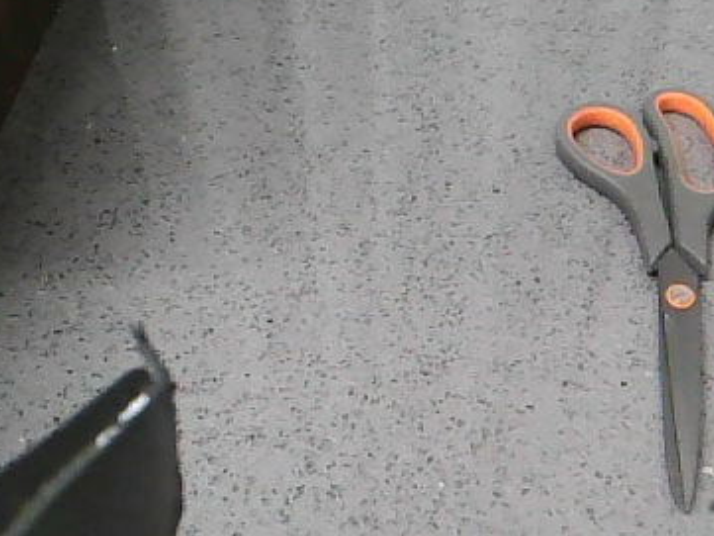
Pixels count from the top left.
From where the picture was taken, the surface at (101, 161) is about 406 mm away.
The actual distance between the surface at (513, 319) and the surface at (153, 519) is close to 258 mm.
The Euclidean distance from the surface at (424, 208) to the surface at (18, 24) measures 193 mm.
